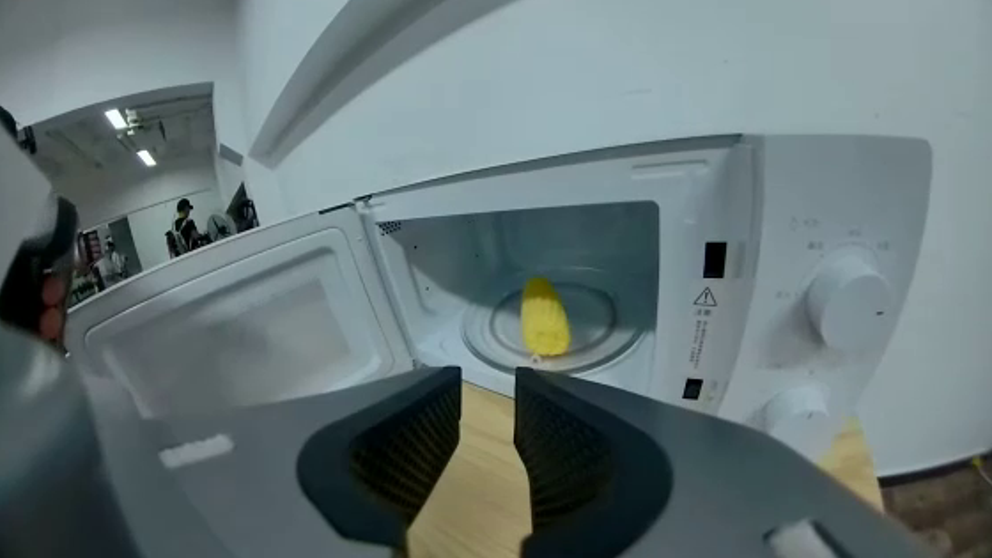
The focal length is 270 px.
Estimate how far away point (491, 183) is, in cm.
19.5
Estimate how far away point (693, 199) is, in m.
0.125
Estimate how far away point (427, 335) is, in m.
0.360
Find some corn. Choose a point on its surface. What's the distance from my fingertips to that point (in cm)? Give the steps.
Where the fingertips would meet: pixel (473, 369), depth ≈ 10.7 cm
Corn: pixel (542, 319), depth ≈ 27.4 cm
Ahead = object depth - fingertip depth = 27.4 - 10.7 = 16.7 cm
Right of the fingertips ≈ 6.3 cm
Down from the fingertips ≈ 2.7 cm
Straight-line distance = √(ahead² + right² + down²) = √(16.7² + 6.3² + 2.7²) = 18.1 cm
